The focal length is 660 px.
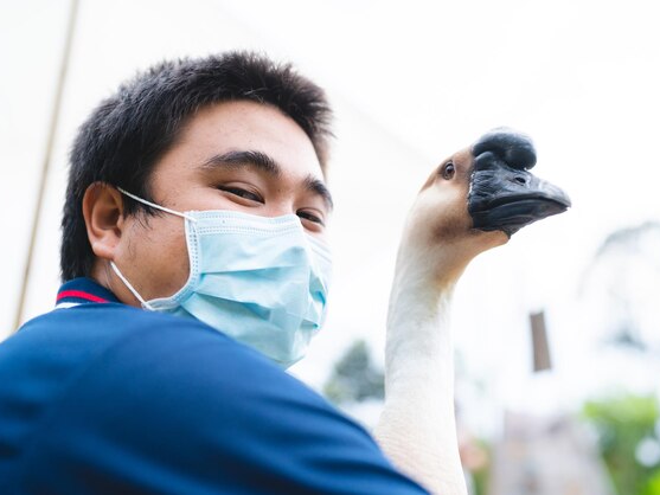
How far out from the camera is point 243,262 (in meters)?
1.15

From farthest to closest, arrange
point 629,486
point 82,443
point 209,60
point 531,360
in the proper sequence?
point 629,486
point 531,360
point 209,60
point 82,443

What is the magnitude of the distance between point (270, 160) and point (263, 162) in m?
0.02

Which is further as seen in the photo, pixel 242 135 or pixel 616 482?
pixel 616 482

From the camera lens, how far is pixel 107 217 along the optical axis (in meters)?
1.17

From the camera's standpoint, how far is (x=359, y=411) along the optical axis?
7147 mm

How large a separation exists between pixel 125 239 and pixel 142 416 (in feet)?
1.94

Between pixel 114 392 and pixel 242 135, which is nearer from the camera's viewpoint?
pixel 114 392

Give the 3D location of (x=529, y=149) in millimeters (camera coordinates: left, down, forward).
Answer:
(-371, -182, 1218)

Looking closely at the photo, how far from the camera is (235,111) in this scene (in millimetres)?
1214

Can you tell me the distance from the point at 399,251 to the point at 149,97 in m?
0.58

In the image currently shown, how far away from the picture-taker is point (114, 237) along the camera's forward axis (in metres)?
1.14

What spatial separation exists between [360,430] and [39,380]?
0.31 meters

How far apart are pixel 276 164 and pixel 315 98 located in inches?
15.1

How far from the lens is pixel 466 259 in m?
1.30

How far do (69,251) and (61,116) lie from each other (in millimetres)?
924

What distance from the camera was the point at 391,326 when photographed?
129cm

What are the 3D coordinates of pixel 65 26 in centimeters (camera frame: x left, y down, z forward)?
(81, -68, 203)

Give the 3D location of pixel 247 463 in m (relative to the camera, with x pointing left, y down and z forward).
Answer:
(0.07, 0.18, 0.54)

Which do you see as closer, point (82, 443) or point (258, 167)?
point (82, 443)

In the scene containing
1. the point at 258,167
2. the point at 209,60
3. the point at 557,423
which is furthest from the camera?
the point at 557,423

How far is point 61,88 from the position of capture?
1996mm

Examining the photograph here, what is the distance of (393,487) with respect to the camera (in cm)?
58
